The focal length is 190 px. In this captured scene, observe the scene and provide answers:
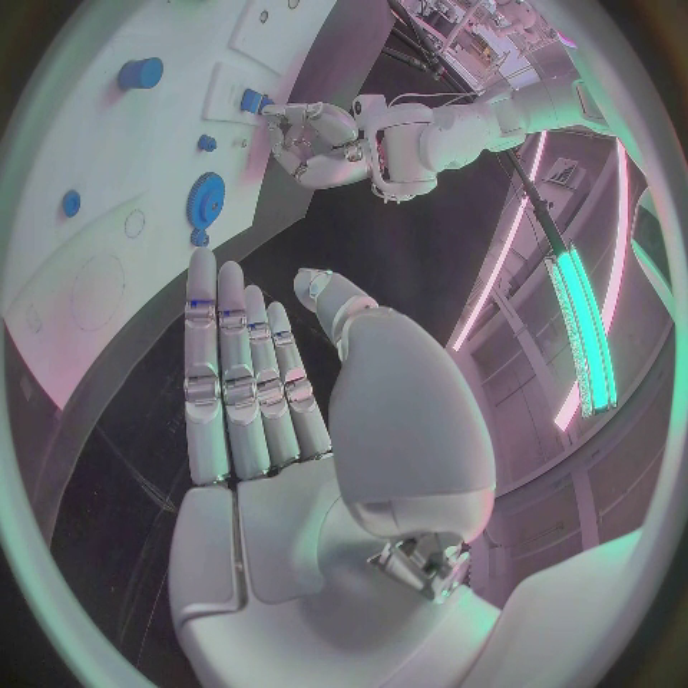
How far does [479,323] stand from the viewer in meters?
2.346

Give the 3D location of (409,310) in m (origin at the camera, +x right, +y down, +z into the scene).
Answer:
(0.398, -0.145, 1.009)

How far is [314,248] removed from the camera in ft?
2.871

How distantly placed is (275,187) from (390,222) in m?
0.621

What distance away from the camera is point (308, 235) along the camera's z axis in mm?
848

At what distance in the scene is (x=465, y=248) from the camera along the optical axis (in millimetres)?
875

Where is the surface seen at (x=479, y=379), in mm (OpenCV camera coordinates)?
(2040, 407, 2304)

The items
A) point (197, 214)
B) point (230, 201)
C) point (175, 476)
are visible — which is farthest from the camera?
point (175, 476)

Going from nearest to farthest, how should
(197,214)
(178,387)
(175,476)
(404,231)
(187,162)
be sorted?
(187,162) < (197,214) < (175,476) < (178,387) < (404,231)

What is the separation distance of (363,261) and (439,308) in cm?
49.7

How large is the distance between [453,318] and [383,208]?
26.31 inches

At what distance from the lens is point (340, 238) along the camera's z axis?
2.807 ft

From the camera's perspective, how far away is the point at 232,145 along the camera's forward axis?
0.182 m

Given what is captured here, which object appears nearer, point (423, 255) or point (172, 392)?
point (172, 392)

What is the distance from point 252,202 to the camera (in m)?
0.320

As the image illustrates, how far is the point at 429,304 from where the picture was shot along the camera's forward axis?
39.31 inches

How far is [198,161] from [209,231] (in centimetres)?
10.7

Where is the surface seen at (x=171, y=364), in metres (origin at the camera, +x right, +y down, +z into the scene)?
(-0.634, 0.065, 0.583)

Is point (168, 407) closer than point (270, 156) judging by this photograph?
No

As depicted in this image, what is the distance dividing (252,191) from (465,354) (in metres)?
2.963

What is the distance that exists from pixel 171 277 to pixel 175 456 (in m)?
0.596

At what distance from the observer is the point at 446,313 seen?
3.362 feet

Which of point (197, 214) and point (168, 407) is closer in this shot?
point (197, 214)
